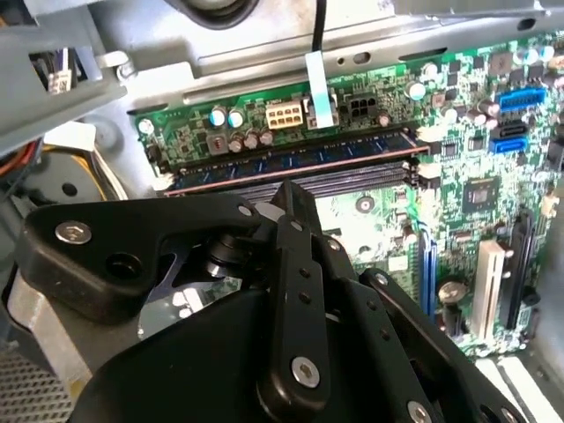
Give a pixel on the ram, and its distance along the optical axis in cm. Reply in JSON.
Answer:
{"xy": [352, 152], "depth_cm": 17.6}

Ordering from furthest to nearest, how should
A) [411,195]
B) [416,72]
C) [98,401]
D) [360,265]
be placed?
[360,265] → [411,195] → [416,72] → [98,401]

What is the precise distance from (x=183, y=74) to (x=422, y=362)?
0.570 feet

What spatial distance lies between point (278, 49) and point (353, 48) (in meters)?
0.04

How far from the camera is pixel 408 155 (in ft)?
0.67

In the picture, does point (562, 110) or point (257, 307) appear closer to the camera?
point (257, 307)

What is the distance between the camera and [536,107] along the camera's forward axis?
190 millimetres

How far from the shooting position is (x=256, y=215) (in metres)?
0.12

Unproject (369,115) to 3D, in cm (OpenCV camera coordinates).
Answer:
(4.6, -5.0, 18.2)

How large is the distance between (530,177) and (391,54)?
115 mm

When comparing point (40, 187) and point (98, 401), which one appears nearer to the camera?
point (98, 401)

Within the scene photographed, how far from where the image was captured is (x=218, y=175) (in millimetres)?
184

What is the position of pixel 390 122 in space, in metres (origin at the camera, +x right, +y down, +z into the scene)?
(0.061, -0.049, 0.194)

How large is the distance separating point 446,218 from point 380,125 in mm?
80

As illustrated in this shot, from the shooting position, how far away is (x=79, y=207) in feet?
0.25

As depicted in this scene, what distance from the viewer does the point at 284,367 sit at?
6.1cm

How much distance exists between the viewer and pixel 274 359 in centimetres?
6.3

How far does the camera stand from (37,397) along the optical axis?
0.15 m
